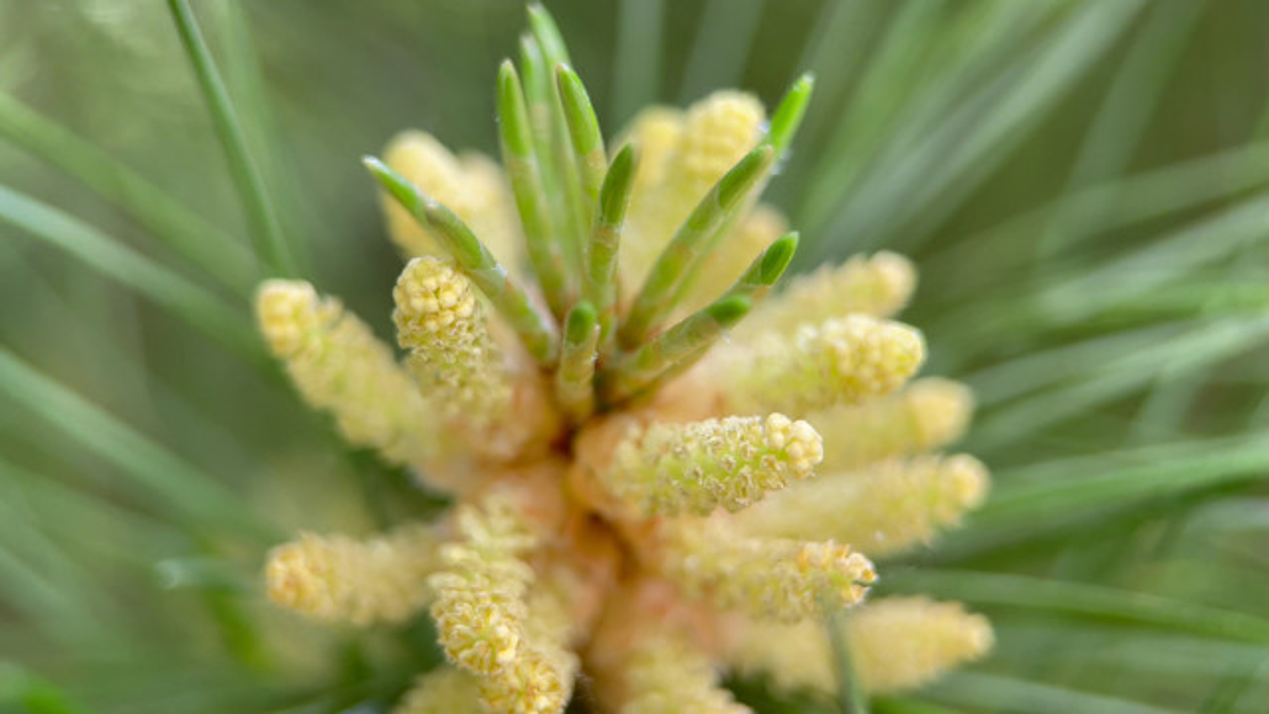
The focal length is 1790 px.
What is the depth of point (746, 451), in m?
0.092
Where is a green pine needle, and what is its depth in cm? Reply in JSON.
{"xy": [474, 262], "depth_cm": 9.5}
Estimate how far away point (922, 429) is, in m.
0.112
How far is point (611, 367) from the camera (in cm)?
10.5
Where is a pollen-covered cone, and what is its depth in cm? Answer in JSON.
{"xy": [871, 647], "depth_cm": 11.2}
